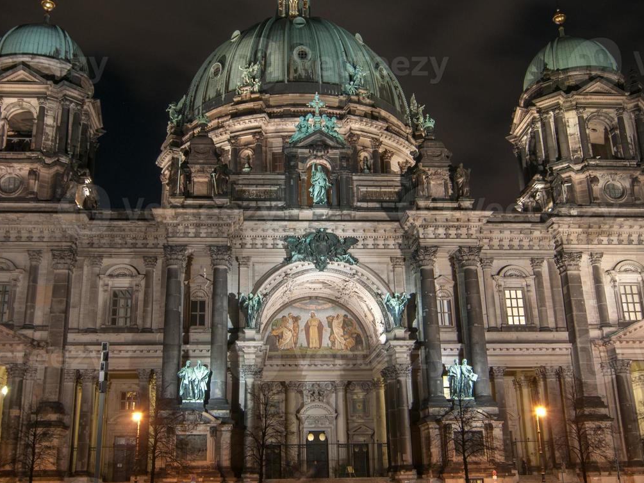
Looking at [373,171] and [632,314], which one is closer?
[632,314]

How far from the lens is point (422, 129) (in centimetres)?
6426

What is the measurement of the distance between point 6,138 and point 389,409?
2917 centimetres

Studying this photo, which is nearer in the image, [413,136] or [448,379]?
[448,379]

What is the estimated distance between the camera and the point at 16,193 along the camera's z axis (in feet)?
155

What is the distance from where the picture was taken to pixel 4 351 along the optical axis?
42.9 meters

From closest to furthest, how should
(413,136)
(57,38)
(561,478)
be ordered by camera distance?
1. (561,478)
2. (57,38)
3. (413,136)

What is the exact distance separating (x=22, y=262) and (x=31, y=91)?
447 inches

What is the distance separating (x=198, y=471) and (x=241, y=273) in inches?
484

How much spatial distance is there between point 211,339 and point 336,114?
2346 cm

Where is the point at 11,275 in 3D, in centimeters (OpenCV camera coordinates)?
(-1811, 200, 4543)

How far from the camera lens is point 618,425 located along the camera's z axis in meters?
45.7

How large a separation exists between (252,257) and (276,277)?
1.94 metres

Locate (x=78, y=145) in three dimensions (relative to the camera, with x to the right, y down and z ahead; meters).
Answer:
(-16.07, -6.37, 51.34)

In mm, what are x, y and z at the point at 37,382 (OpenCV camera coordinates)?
(-15833, 7860, 43408)

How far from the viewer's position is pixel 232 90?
210 ft

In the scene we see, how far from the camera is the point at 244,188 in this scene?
49968mm

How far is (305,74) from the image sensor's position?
63.7 metres

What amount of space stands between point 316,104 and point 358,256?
13.0m

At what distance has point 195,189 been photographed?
4724cm

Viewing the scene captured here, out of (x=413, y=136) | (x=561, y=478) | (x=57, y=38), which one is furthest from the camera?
(x=413, y=136)

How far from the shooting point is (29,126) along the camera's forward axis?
5152 cm

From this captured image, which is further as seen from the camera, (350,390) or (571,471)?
(350,390)
